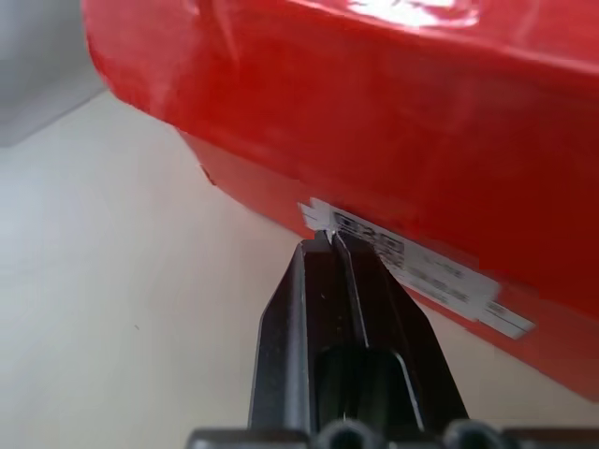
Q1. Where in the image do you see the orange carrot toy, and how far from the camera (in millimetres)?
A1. The camera can't see the orange carrot toy from here.

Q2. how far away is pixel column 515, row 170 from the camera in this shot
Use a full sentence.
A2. From where the picture was taken, pixel column 515, row 170 is about 63mm away.

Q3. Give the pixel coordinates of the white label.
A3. column 412, row 271

